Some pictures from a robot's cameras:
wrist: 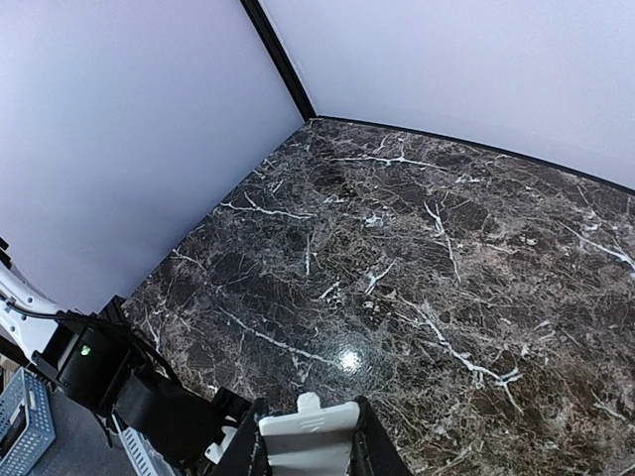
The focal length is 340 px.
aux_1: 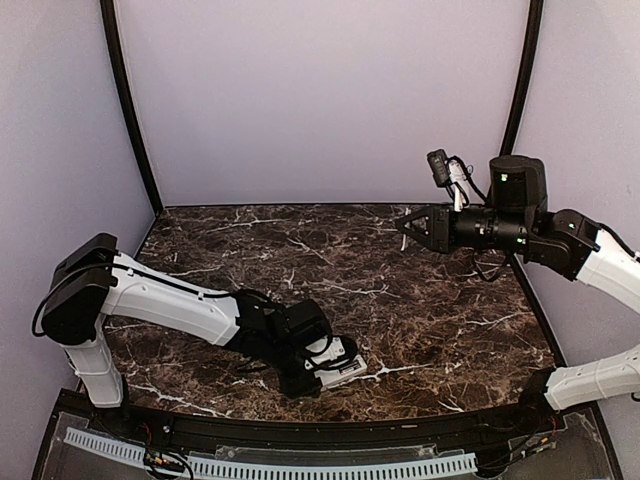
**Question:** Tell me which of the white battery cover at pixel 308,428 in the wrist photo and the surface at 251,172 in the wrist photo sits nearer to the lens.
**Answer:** The white battery cover at pixel 308,428 in the wrist photo

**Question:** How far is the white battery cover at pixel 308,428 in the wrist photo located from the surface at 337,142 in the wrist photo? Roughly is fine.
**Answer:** 75 cm

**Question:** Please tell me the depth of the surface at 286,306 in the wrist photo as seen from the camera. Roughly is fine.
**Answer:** 53 cm

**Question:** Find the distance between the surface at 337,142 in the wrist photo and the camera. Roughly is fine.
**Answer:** 77 cm

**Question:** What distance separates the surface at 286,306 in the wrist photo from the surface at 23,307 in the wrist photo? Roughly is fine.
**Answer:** 38 cm

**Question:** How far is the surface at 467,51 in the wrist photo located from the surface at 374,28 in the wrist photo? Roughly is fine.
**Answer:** 20 cm

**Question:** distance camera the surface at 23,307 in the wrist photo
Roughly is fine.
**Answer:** 24 cm

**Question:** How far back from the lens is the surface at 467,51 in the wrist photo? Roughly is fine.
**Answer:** 47 cm

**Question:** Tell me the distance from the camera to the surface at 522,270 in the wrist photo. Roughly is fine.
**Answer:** 40 cm

